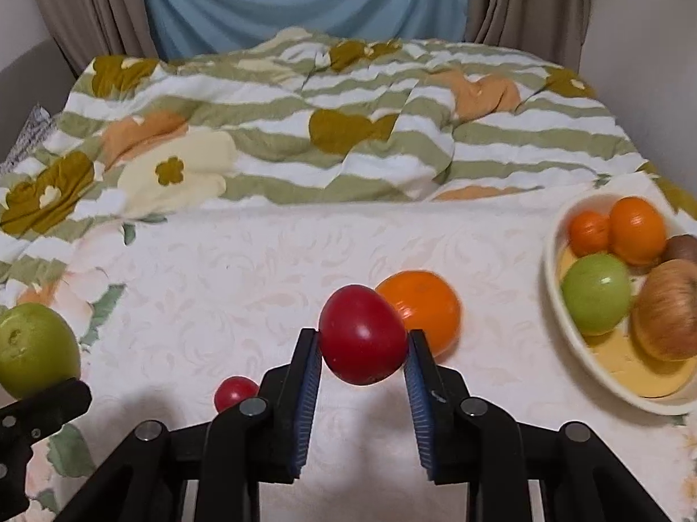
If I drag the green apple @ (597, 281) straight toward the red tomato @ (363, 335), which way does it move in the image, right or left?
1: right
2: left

2

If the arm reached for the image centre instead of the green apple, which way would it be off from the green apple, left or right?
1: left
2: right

1

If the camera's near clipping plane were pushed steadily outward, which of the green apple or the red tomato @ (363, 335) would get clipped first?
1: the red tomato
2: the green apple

1

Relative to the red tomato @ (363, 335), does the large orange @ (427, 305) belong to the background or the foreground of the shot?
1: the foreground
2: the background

2

